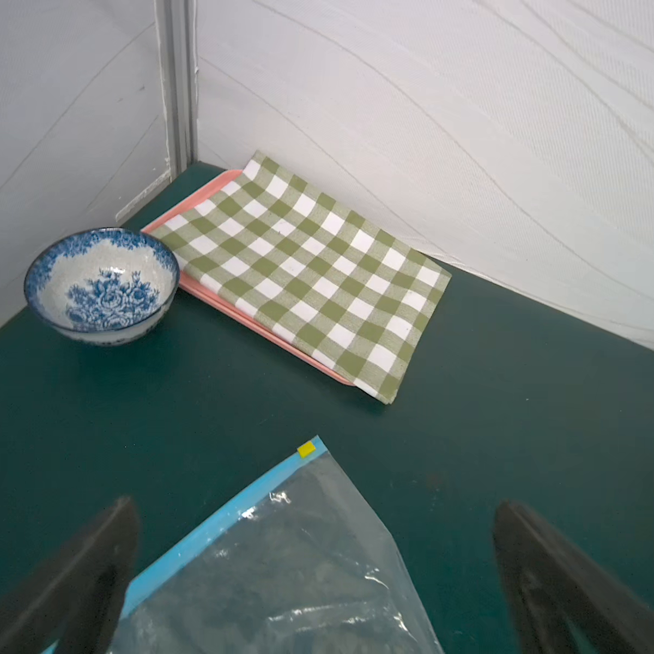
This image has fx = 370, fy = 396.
Operator: How far back from the lens is the blue strip at (x=218, y=523)? [cm]
Robot: 27 cm.
Operator: Does aligning the hand with the blue strip at (x=218, y=523) involve moving right?
Robot: No.
Operator: Relative to the claw's center line in the wrist camera, how far up or down is the blue strip at (x=218, y=523)? [cm]
Robot: Down: 16 cm.
